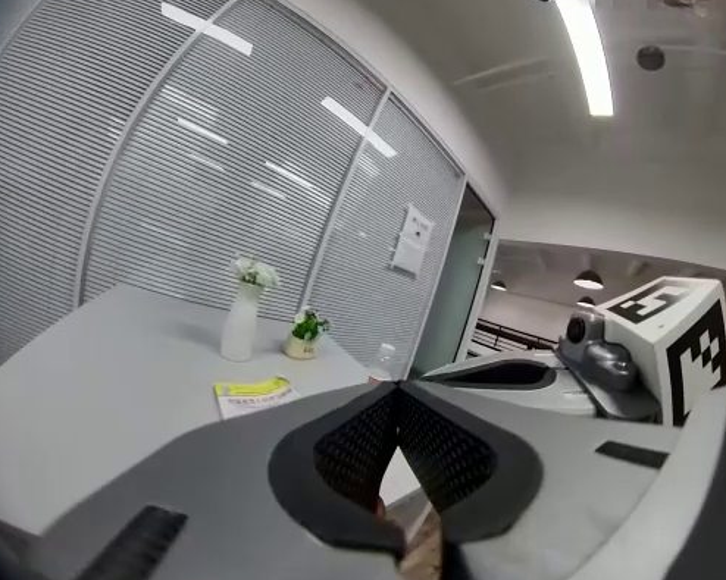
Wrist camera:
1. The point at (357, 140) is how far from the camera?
roughly 1.24 m
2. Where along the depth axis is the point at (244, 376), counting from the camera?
roughly 0.58 m
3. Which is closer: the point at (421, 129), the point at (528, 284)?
the point at (421, 129)
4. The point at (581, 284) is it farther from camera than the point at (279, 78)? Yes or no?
yes
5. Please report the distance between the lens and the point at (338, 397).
roughly 0.09 m
